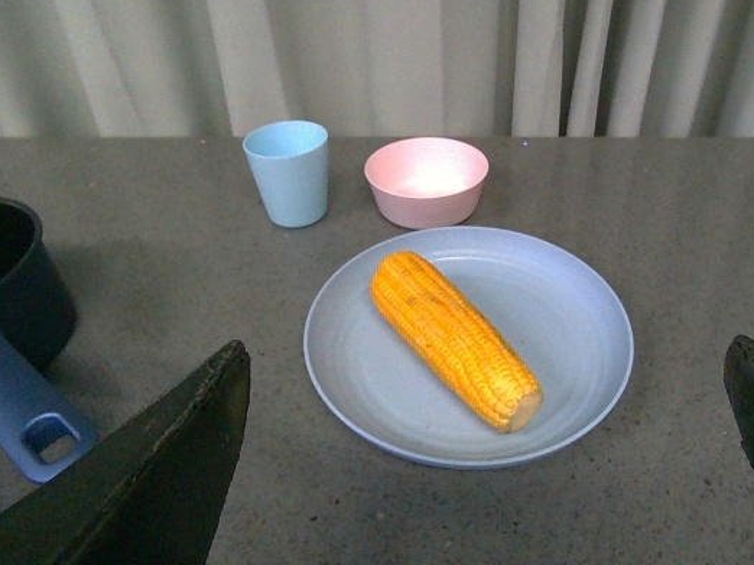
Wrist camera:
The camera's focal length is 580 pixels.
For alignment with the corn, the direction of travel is left.
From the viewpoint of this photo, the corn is 380mm away.
